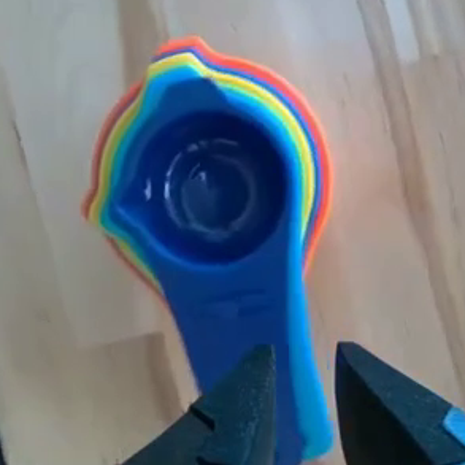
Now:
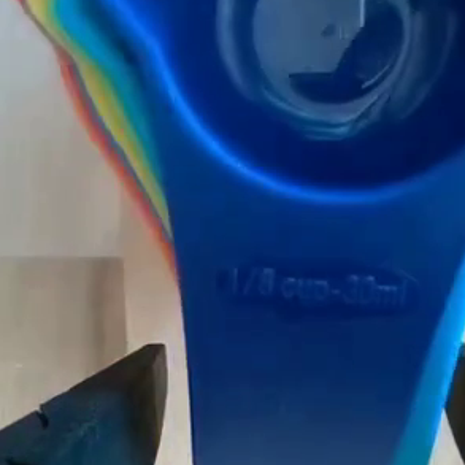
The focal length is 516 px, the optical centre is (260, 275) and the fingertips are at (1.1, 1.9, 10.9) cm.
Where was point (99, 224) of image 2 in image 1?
[144, 314]
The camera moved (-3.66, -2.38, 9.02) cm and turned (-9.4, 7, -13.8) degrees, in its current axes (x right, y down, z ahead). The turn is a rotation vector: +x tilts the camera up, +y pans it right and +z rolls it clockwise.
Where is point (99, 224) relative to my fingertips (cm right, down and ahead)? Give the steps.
Same point in image 1: (144, 314)
Lens distortion: small
Without the rotation = (144, 314) rotated by (9.4, -7, 13.8) degrees = (79, 192)
Disparity in y = 192 − 224 = -32 px
Pixels from centre = 192 − 275 = -83 px
Depth = (focal length × move down − pixels from centre × move ahead) ÷ disparity = (516 × (-2.38) − (-83) × 9.02) ÷ (-32) = (-1228.08 − (-748.66)) ÷ (-32) = -479.42 ÷ (-32) = 15.0 cm
Right of the camera = (x − centre x) × depth ÷ focal length = (99 − 260) × 15.0 ÷ 516 = -4.7 cm
Down from the camera = (y − centre y) × depth ÷ focal length = (224 − 275) × 15.0 ÷ 516 = -1.5 cm
From the fingertips = (right, down, depth) − fingertips = (-4.7, -1.5, 15.0) − (1.1, 1.9, 10.9) = (-5.8, -3.4, 4.1) cm
Is that point where the fingertips would close? no
